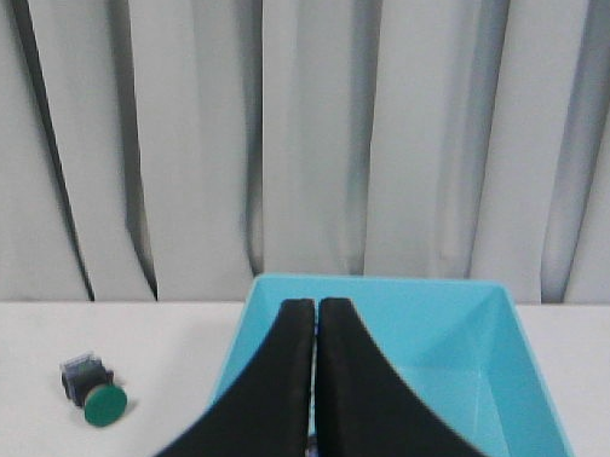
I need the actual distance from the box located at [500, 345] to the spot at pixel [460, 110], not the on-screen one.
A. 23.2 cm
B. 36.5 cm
A
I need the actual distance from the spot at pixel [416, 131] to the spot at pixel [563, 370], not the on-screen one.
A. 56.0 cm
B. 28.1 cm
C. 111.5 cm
B
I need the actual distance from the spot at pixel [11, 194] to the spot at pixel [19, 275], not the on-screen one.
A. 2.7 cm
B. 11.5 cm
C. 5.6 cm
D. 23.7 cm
B
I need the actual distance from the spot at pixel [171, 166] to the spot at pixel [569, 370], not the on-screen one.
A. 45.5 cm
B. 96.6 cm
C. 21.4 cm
A
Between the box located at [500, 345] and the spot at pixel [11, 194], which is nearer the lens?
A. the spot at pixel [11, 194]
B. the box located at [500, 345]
B
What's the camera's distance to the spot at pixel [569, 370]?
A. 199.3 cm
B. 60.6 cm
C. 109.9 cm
B
